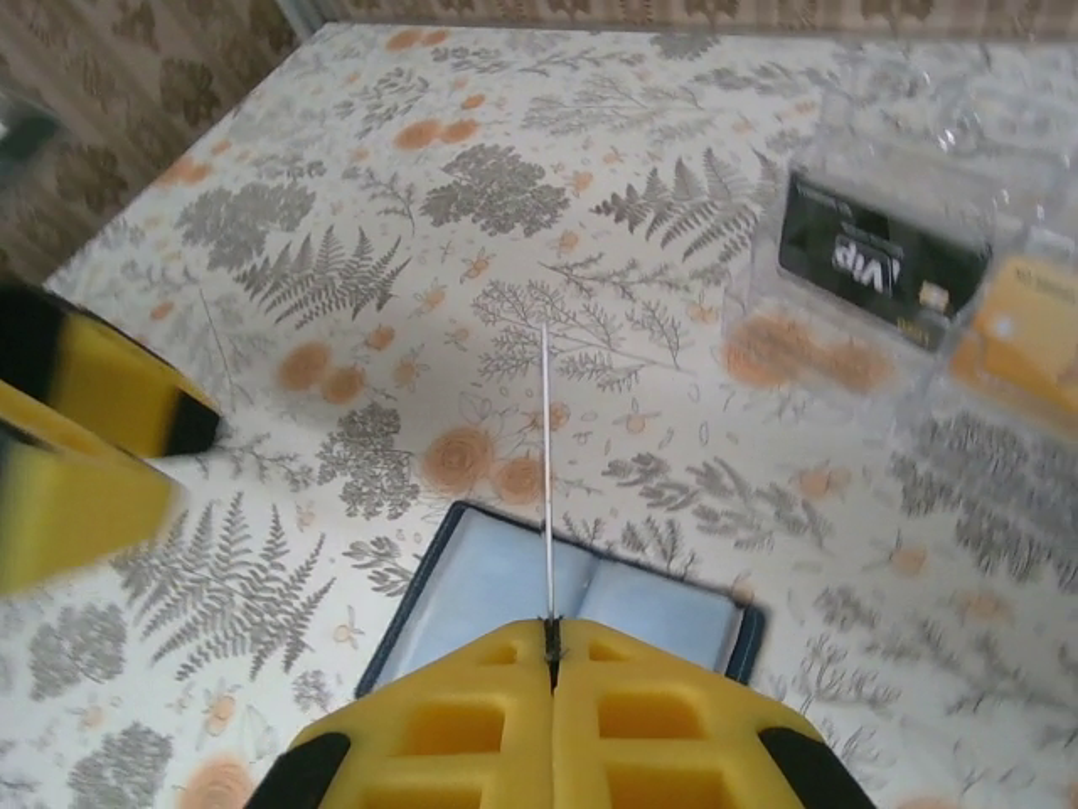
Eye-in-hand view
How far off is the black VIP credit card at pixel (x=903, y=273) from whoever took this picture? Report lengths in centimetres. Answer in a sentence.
The black VIP credit card at pixel (x=903, y=273) is at a depth of 27.5 centimetres.
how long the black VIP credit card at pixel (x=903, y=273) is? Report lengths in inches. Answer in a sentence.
Tip to tip, the black VIP credit card at pixel (x=903, y=273) measures about 3.4 inches.
